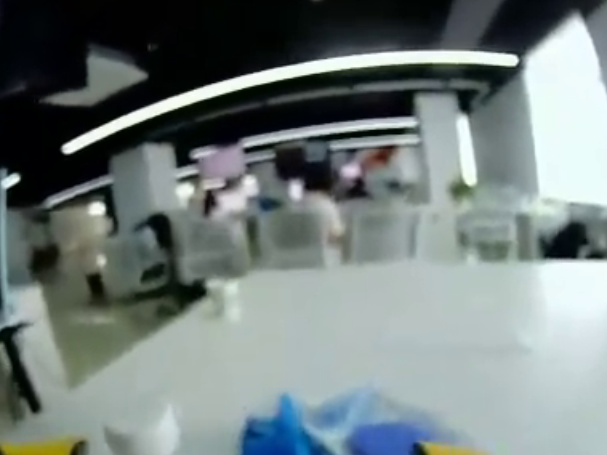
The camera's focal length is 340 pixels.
the spot at column 510, row 441-to-spot at column 261, row 100 depth gap: 4.88 m
the spot at column 338, row 72 → the spot at column 510, row 441 length: 5.30 m
the spot at column 370, row 361–the spot at column 471, row 119 distance: 6.17 m
farthest of the spot at column 396, row 28 and the spot at column 471, row 119: The spot at column 471, row 119
which nearer the spot at column 10, row 225 or the spot at column 370, row 361: The spot at column 370, row 361
lens-to-spot at column 338, row 72 distance: 4.87 m
